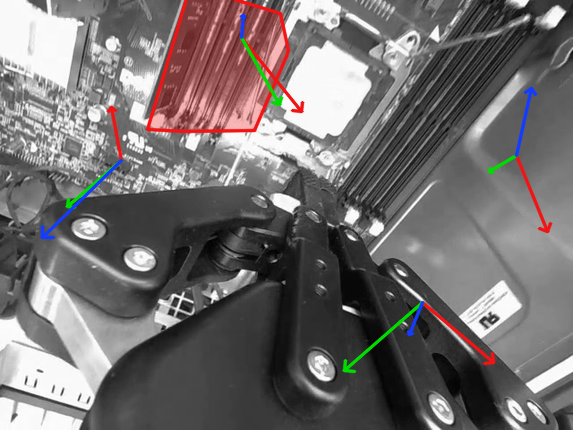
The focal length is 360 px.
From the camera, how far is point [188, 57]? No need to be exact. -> 20 cm.
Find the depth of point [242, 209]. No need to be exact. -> 11 cm.
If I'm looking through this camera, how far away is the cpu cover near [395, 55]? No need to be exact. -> 20 cm.
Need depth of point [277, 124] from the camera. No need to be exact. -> 22 cm.
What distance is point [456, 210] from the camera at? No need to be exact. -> 20 cm.
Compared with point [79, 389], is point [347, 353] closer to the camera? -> Yep.
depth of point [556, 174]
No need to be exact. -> 16 cm.
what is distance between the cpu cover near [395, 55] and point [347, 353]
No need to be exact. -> 18 cm.
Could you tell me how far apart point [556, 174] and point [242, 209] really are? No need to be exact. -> 14 cm.
